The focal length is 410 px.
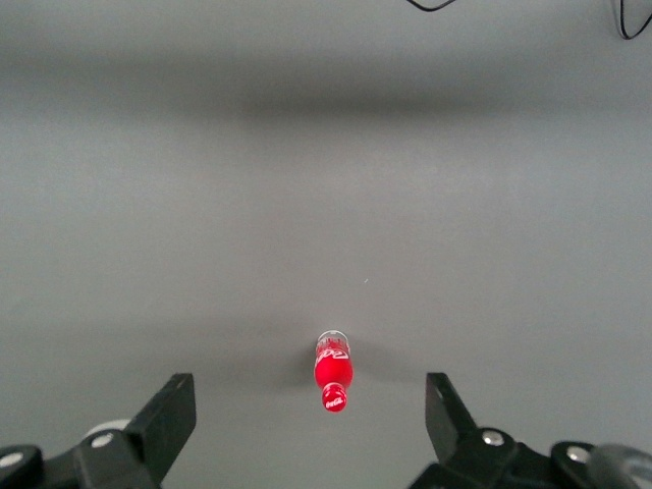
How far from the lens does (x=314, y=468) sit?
65.7 cm

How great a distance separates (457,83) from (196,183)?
1.371 ft

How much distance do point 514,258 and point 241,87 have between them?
0.485 metres

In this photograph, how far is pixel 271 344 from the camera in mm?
631

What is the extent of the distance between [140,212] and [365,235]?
34.3cm

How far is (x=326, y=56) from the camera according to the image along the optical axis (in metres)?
0.595

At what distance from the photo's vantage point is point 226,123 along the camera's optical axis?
0.604 meters

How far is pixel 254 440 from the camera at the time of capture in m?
0.651

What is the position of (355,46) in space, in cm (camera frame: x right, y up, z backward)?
(3.3, 28.5, -59.2)

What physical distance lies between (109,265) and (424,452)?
1.929 feet

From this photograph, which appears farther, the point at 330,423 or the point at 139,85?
the point at 330,423

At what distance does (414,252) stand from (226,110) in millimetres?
353

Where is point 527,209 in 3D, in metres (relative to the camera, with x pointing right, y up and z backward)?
(0.295, 0.049, -0.614)

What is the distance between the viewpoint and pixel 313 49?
1.947ft

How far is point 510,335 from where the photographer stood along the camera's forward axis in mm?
632

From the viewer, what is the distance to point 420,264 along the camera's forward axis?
0.623 m

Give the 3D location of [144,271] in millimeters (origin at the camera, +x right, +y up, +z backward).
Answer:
(-289, -46, -623)

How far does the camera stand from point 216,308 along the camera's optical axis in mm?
627

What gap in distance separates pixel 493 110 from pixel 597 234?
24.7 cm

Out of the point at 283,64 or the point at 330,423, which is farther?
the point at 330,423
